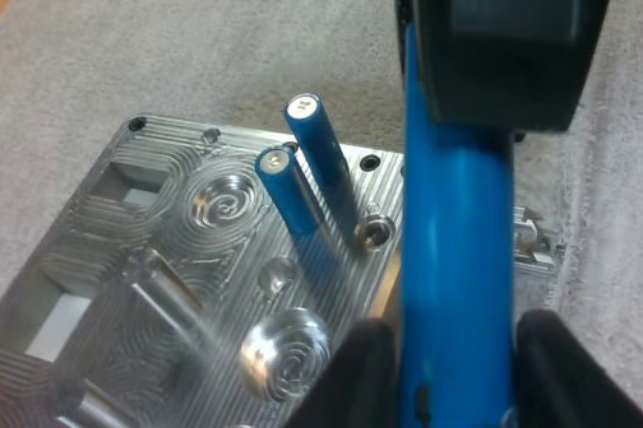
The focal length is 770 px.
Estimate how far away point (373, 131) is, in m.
0.47
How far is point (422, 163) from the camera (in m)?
0.10
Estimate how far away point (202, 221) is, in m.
0.38
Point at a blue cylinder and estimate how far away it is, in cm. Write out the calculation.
Location: (278, 170)
Edges: (271, 199), (307, 181)
Apparent size = √((307 − 271)² + (199 − 181)²) = 40 px
True size ≈ 1.7 cm
Depth = focal length × true size / apparent size = 770 × 1.7 / 40 = 32.7 cm
